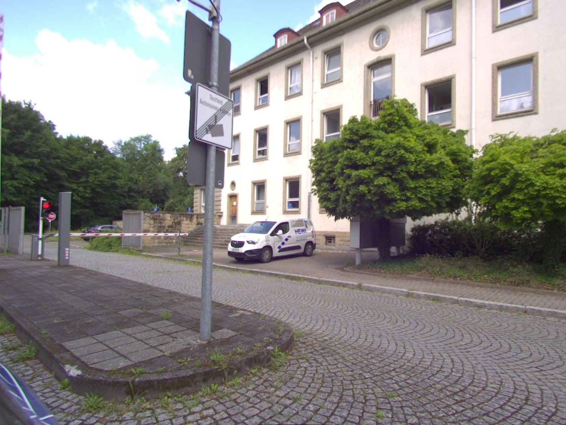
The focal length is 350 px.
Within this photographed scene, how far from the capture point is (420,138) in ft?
34.6

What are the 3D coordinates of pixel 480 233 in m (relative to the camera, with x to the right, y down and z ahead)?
(7.31, 0.75, 12.73)

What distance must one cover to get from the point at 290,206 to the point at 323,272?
32.7 ft

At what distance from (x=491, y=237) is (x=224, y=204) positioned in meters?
18.6

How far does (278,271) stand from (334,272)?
1960 millimetres

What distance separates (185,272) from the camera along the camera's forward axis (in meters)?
12.1

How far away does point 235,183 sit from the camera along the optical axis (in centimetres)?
2532

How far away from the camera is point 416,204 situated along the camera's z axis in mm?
9874

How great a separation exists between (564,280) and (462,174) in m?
3.88

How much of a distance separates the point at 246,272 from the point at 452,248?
26.0 feet

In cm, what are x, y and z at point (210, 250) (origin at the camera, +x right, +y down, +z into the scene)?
(-404, 210, 2003)

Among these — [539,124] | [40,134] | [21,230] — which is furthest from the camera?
[40,134]

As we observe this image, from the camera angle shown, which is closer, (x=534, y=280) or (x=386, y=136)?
(x=534, y=280)

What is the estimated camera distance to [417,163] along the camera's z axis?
391 inches

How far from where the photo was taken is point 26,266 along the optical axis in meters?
10.9

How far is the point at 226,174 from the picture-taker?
86.0ft

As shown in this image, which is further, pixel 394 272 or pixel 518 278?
pixel 394 272

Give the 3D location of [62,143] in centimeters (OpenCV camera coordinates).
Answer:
(-3925, -1197, 6470)

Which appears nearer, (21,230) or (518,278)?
(518,278)

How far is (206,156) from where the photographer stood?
28.3 m

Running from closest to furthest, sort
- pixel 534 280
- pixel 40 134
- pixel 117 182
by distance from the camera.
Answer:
pixel 534 280 < pixel 40 134 < pixel 117 182

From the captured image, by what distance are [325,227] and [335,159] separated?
8201 millimetres

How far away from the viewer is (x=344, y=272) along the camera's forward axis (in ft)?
38.4
